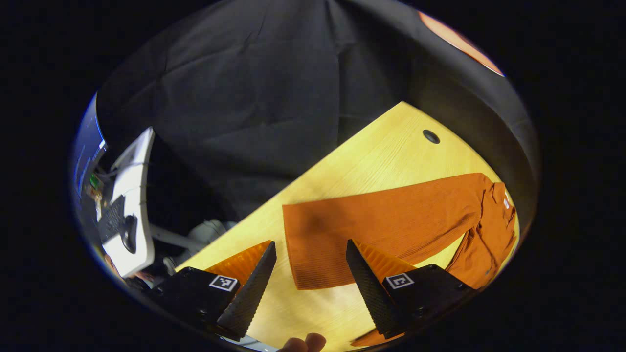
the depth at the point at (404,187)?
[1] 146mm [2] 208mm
2
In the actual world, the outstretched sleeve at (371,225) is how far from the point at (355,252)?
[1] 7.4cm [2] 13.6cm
1
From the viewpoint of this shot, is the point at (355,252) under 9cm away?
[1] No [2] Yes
1
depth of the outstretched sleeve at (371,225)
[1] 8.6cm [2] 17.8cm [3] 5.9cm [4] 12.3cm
2
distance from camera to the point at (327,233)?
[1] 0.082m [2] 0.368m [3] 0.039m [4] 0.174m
4
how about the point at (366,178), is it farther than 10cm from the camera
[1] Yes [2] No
1
